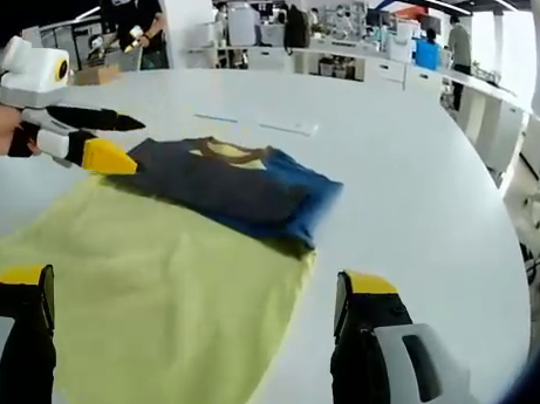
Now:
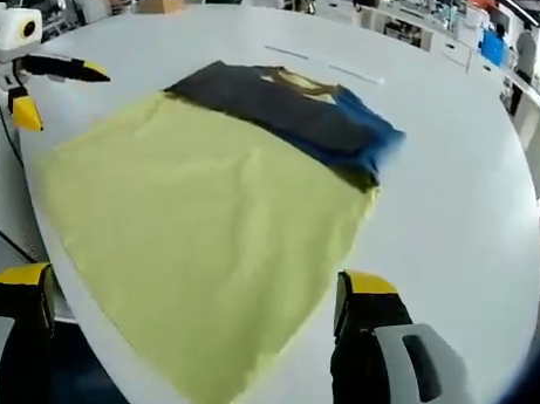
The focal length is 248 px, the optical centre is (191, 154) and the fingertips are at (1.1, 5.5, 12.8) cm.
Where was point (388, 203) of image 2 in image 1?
[327, 260]
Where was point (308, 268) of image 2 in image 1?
[247, 349]
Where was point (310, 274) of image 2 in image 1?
[250, 354]
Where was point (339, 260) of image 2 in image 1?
[278, 335]
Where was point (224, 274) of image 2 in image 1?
[164, 366]
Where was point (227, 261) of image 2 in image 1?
[166, 353]
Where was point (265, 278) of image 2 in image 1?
[205, 364]
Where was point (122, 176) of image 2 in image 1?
[61, 272]
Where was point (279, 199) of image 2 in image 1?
[210, 284]
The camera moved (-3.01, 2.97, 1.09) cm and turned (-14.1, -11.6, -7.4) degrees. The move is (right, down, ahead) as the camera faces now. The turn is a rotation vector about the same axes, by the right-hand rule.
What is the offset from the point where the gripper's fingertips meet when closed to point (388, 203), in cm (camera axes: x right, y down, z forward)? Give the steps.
Same point in image 1: (327, 260)
Lens distortion: too large to triangulate
Depth ≈ 18.6 cm
Right of the camera ≈ 19.5 cm
Down from the camera ≈ 4.8 cm
Offset = (right, down, depth) - fingertips = (19.5, 4.8, 18.6) - (1.1, 5.5, 12.8) = (18.4, -0.7, 5.8) cm
Would closing now pinch that exact spot? no
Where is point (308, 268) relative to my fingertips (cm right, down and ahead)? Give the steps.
Same point in image 1: (247, 349)
Lens distortion: too large to triangulate
Depth ≈ 15.3 cm
Right of the camera ≈ 8.5 cm
Down from the camera ≈ 8.3 cm
Offset = (right, down, depth) - fingertips = (8.5, 8.3, 15.3) - (1.1, 5.5, 12.8) = (7.4, 2.8, 2.5) cm
Would closing now pinch that exact spot? no
